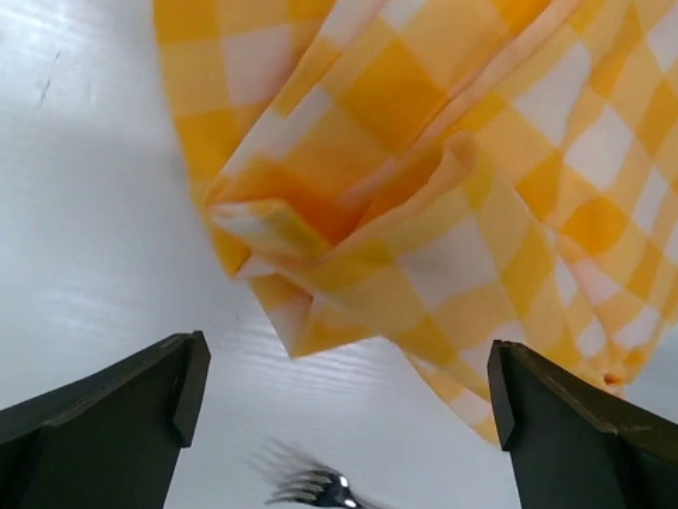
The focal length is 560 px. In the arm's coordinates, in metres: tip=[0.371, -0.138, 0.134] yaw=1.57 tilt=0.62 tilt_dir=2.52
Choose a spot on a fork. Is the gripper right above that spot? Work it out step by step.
Fork: pixel (317, 487)
Going straight down, the gripper lands at: (253, 232)
Offset right in the picture ≈ 0.028 m
Offset up in the picture ≈ -0.162 m
Picture right, in the arm's axes = (cos(yaw), sin(yaw)) = (cos(1.57), sin(1.57)) = (0.001, 1.000)
Picture up, in the arm's axes = (-sin(yaw), cos(yaw)) = (-1.000, 0.001)
Move = offset right × picture right + offset up × picture up = 0.028 × (0.001, 1.000) + (-0.162) × (-1.000, 0.001) = (0.162, 0.028) m
Goal = tip + move = (0.371, -0.138) + (0.162, 0.028) = (0.533, -0.110) m
Length of the move = √(0.162² + 0.028²) = 0.164 m
Lined up (within 0.02 m)? 0.164 ≥ 0.02, so no
